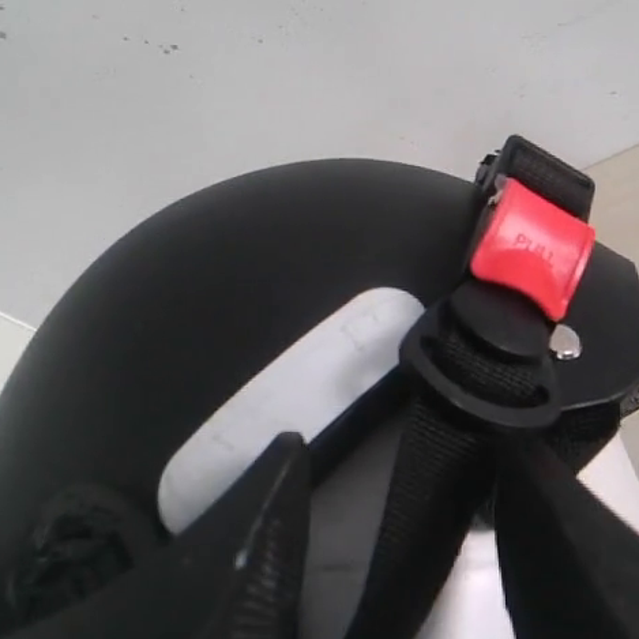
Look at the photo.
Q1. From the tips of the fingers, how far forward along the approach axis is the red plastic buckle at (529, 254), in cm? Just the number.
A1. 3.2

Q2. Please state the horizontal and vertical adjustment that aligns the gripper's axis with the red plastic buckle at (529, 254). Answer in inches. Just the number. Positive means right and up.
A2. [1.0, 1.3]

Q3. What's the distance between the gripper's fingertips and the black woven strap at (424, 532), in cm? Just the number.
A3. 1.1

